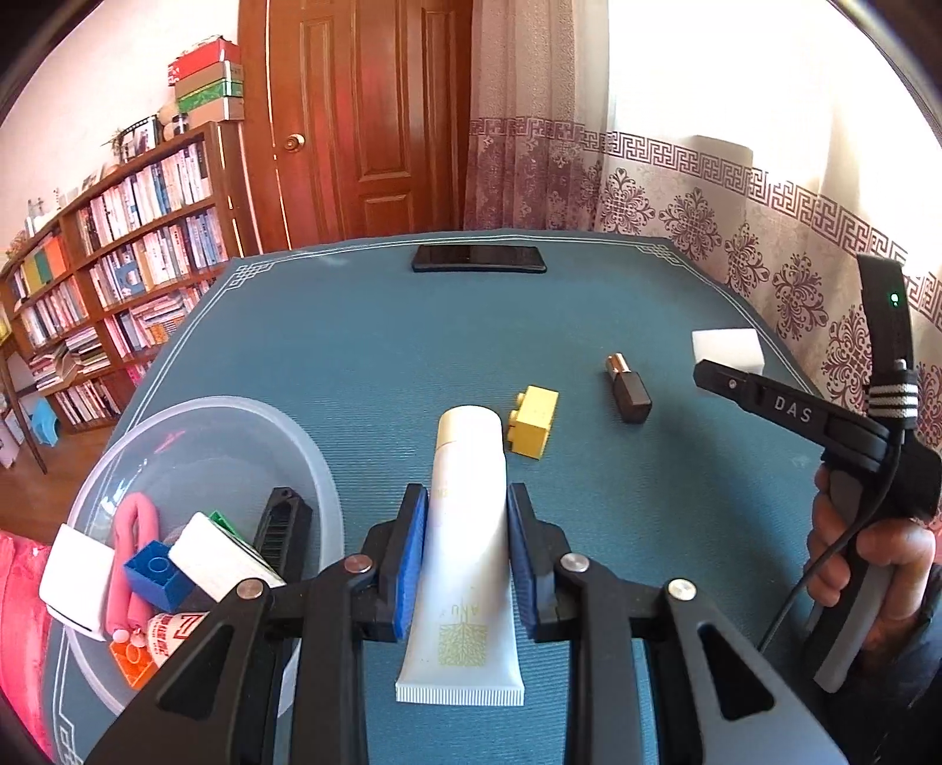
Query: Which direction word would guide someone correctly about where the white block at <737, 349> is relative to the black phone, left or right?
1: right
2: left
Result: 1: right
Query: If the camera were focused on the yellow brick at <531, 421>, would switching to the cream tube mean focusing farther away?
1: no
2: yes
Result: 1: no
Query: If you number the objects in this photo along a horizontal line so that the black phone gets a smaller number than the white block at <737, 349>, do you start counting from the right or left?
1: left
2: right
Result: 1: left
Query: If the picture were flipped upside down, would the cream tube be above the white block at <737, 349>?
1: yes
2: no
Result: 1: yes
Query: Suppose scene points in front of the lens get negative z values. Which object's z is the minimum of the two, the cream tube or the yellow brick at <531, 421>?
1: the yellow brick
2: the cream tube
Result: 1: the yellow brick
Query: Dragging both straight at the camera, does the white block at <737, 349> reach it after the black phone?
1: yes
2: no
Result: 2: no
